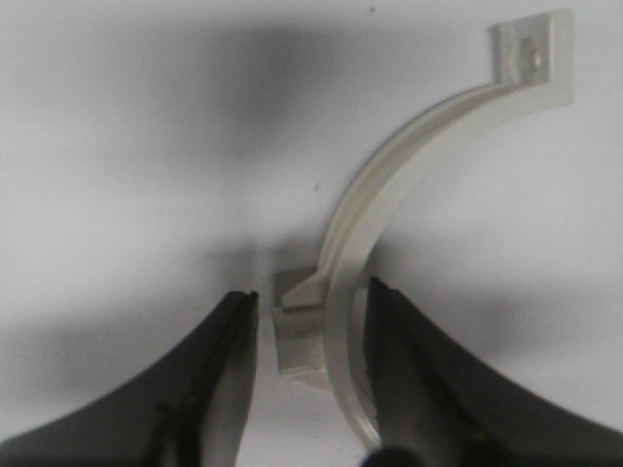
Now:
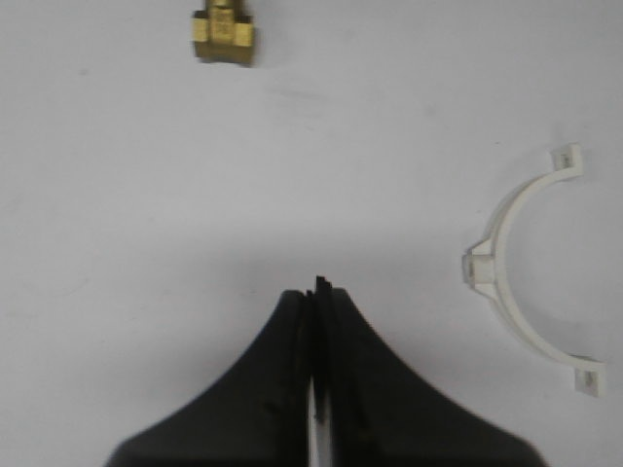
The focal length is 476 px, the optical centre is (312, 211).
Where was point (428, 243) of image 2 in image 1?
[198, 272]
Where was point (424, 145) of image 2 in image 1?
[178, 27]
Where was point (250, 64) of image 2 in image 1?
out of view
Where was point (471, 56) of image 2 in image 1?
out of view
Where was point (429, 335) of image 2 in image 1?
hidden
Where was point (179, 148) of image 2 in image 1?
out of view
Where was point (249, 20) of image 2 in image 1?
out of view
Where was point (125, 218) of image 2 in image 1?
out of view
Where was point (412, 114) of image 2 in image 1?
out of view
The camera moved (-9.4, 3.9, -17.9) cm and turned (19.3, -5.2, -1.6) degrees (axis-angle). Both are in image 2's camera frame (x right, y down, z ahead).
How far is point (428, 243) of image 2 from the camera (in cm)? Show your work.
Match in image 1: (198, 272)
Lens distortion: small
Corrected for the turn = (198, 272) rotated by (-19.3, 5.2, 1.6) degrees = (229, 443)
Shift in y = 443 - 243 = 200 px
Pixels from centre = 443 - 211 = 232 px
Depth = (focal length × move down - pixels from centre × move ahead) / shift = (476 × 3.9 - 232 × (-17.9)) / 200 = (1856.4 - (-4152.8)) / 200 = 6009.2 / 200 = 30.0 cm
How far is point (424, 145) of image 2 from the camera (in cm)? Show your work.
Match in image 1: (178, 27)
Lens distortion: small
Corrected for the turn = (178, 27) rotated by (-19.3, 5.2, 1.6) degrees = (234, 195)
Shift in x = 234 - 424 = -190 px
Pixels from centre = 234 - 312 = -78 px
Depth = (focal length × move right - pixels from centre × move ahead) / shift = (476 × (-9.4) - (-78) × (-17.9)) / (-190) = (-4474.4 - 1396.2) / (-190) = -5870.6 / (-190) = 30.9 cm
